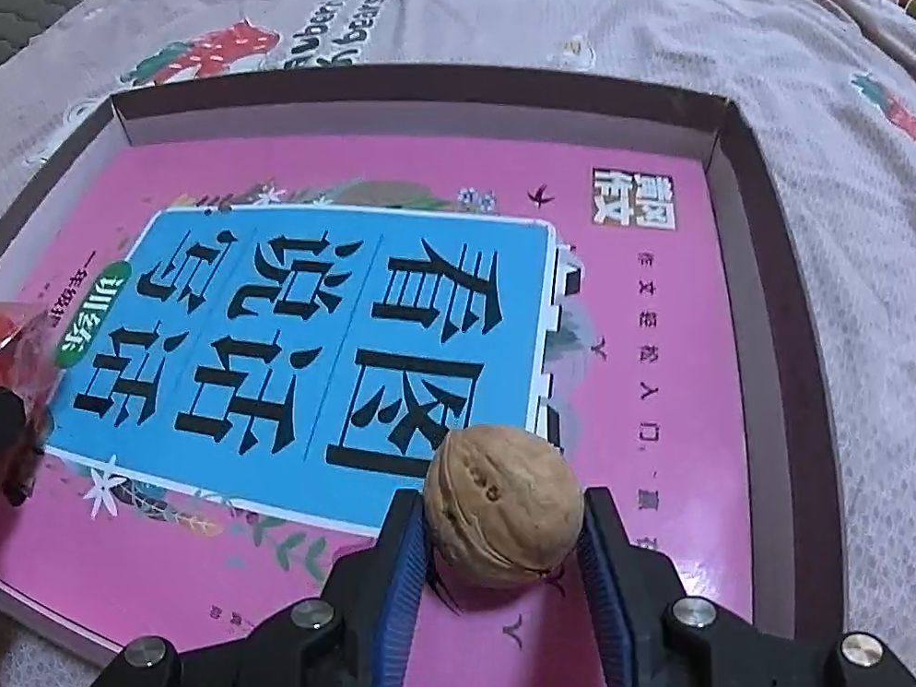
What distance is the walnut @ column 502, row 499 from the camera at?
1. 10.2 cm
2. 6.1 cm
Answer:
1
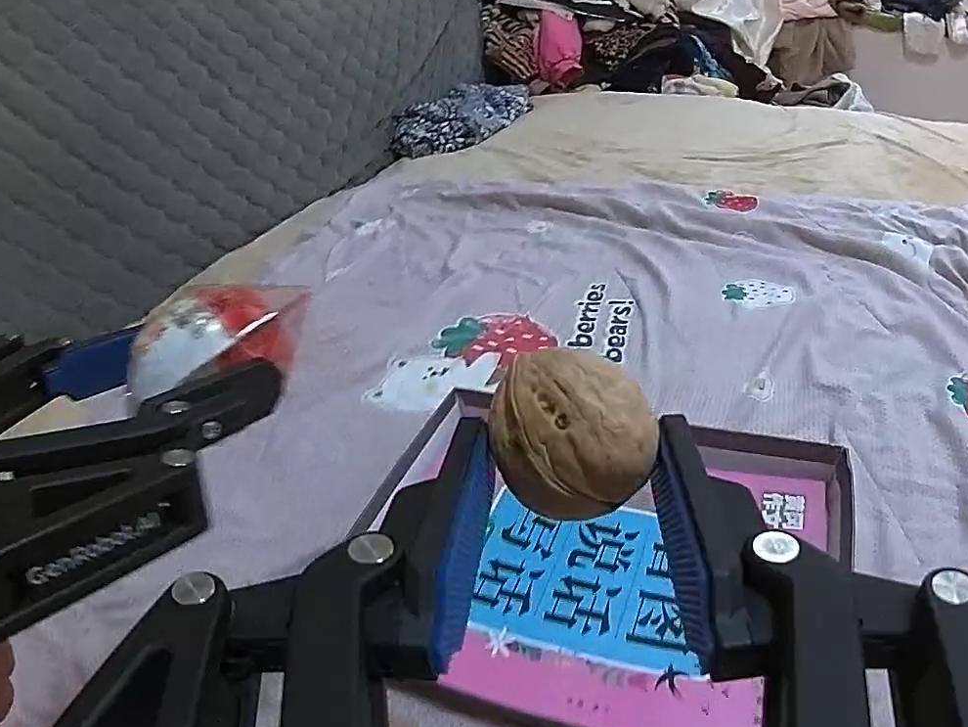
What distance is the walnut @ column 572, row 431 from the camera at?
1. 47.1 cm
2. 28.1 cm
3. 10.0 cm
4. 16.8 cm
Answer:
3
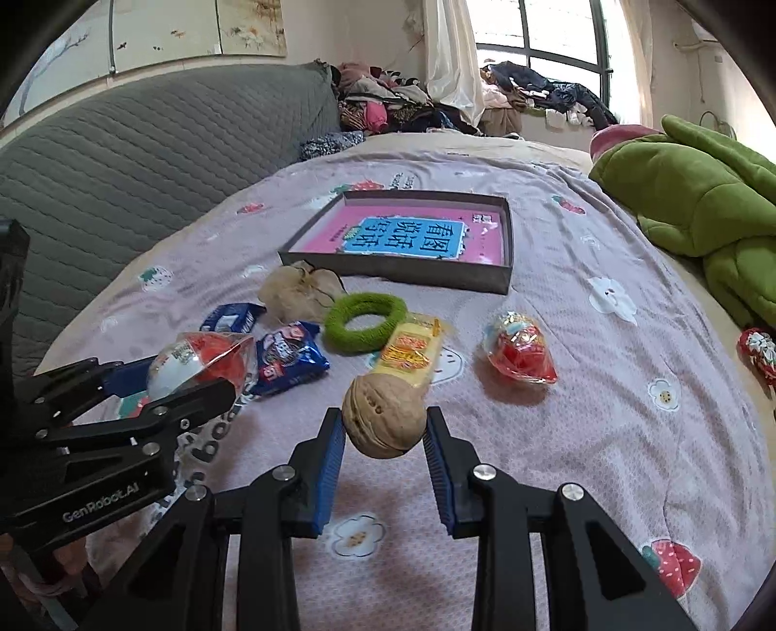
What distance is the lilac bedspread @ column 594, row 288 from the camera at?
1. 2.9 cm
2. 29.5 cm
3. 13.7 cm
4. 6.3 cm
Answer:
2
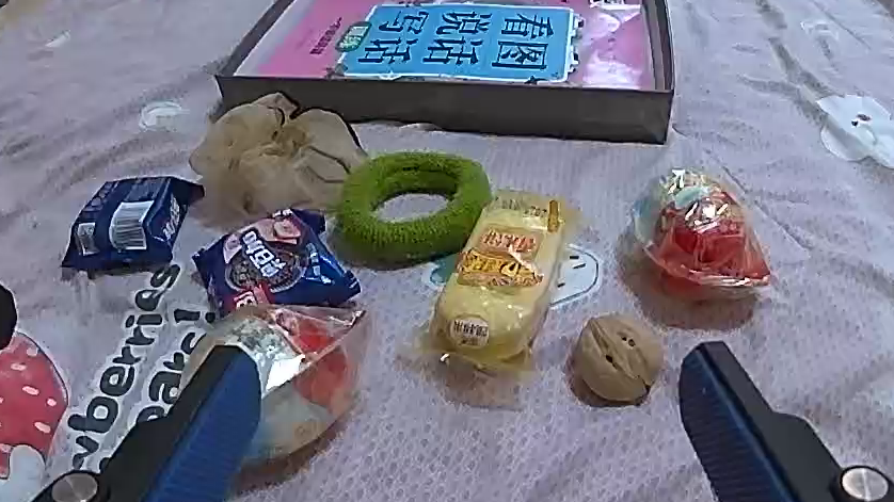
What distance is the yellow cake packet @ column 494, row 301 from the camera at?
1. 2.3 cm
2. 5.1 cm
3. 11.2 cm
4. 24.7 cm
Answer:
4
